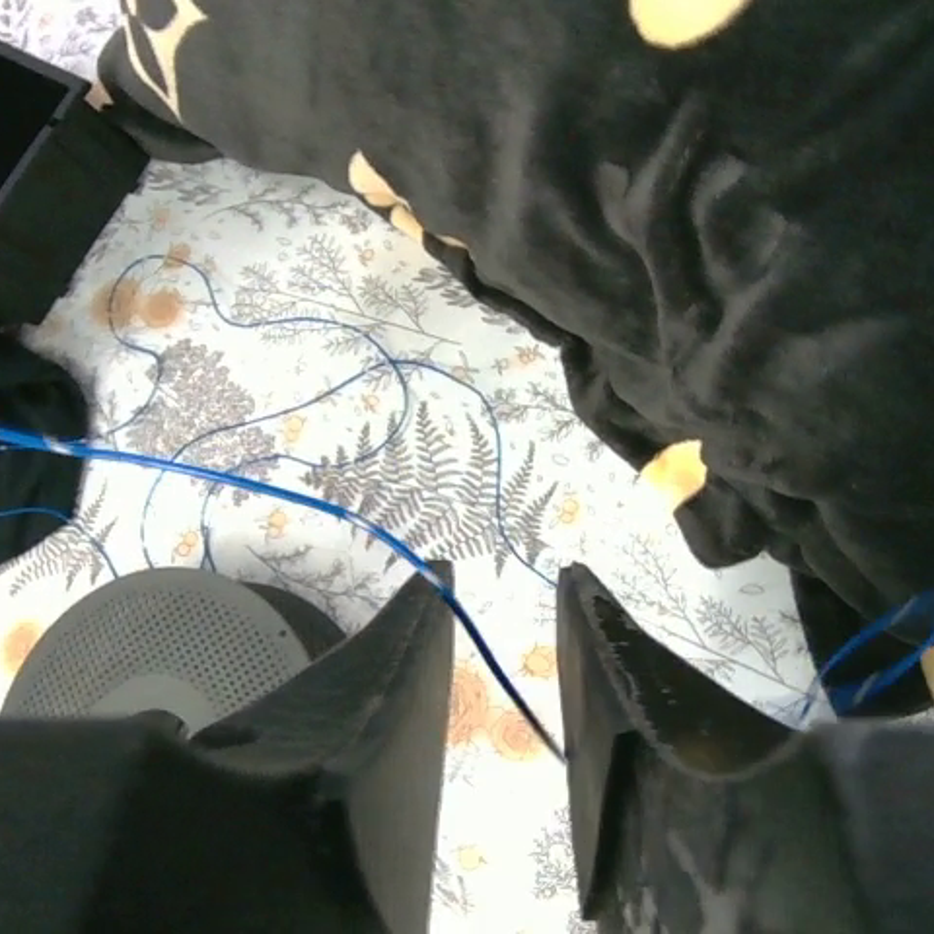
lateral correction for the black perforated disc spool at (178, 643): left
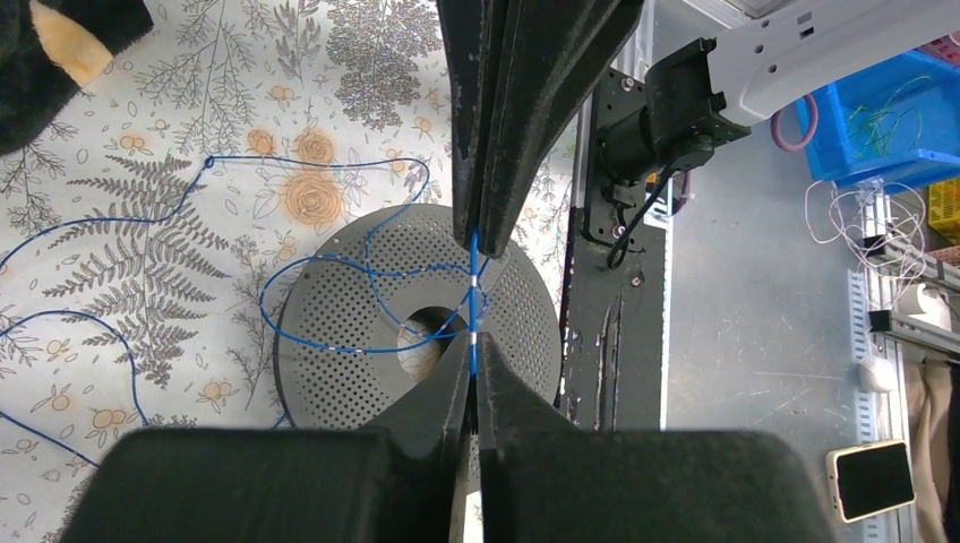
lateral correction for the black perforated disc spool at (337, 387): left
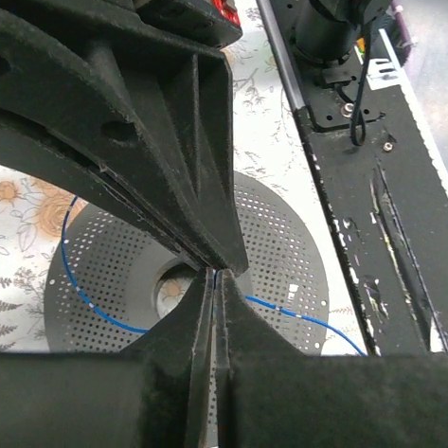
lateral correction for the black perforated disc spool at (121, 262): left
